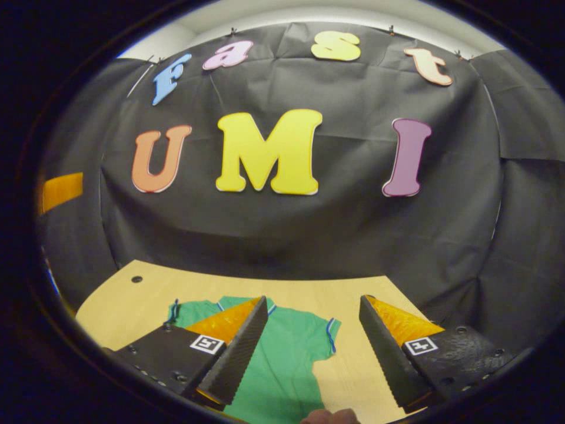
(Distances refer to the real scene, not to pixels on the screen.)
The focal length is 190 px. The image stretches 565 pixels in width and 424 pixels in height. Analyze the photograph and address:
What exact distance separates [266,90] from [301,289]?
0.80 metres

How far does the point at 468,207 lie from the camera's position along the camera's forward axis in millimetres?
441

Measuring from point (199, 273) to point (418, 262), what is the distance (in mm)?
848

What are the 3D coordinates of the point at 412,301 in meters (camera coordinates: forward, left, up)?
(0.548, -0.513, -0.423)

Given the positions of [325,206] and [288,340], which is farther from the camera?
[325,206]

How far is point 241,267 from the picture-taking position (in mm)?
706

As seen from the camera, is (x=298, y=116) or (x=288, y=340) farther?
(x=298, y=116)

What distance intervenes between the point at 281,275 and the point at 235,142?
577mm

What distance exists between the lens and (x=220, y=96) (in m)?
0.57

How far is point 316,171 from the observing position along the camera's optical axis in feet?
1.87

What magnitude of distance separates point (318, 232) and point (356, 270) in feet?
0.79

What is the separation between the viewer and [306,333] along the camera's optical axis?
0.38 m

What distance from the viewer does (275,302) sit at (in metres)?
0.51

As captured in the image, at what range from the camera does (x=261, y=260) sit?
0.69 m

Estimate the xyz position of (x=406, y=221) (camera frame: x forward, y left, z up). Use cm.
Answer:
(56.2, -43.5, -3.5)

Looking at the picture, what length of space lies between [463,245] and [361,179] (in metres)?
0.51

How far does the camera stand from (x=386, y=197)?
1.816 ft

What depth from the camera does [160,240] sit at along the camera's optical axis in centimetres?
69.1

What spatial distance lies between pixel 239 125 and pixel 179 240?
0.55 m

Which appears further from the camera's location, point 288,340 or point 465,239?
point 465,239

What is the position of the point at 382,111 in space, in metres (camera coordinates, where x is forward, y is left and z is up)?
(0.498, -0.325, 0.407)
